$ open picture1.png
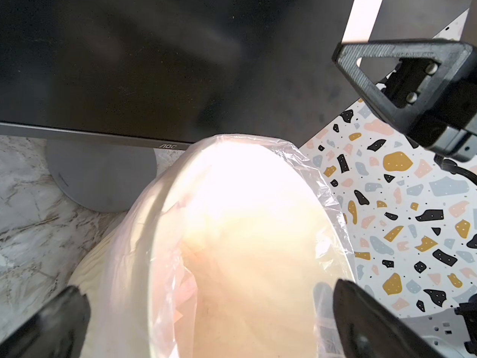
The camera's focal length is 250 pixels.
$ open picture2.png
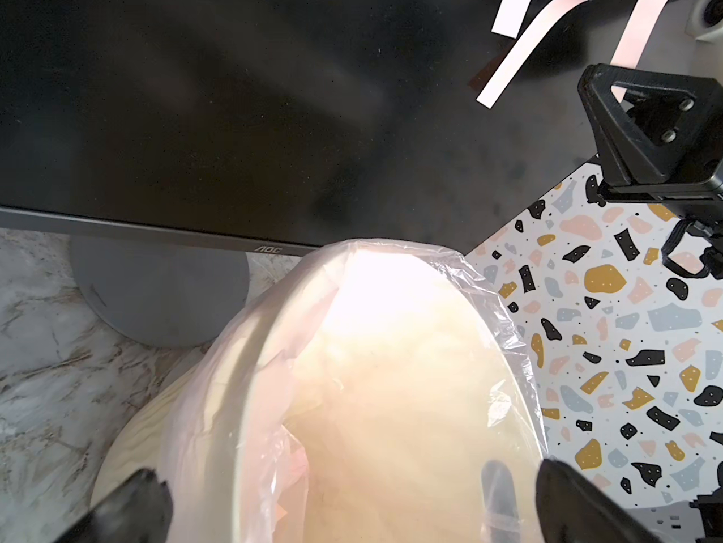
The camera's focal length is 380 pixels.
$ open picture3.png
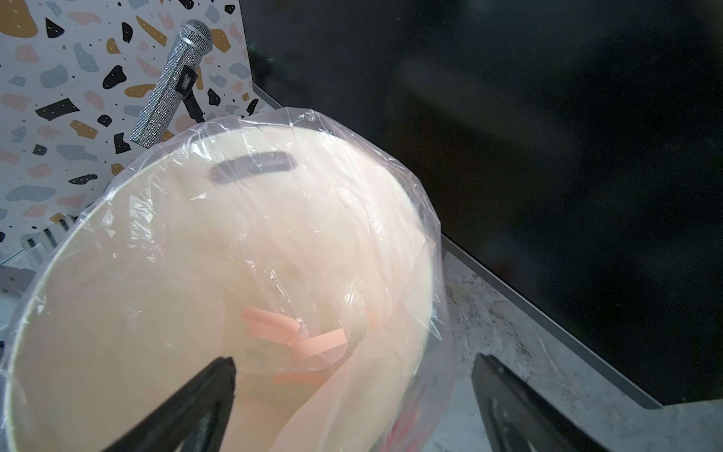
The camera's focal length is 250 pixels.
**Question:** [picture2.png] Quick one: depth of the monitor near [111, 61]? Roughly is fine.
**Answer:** Around 0.16 meters.

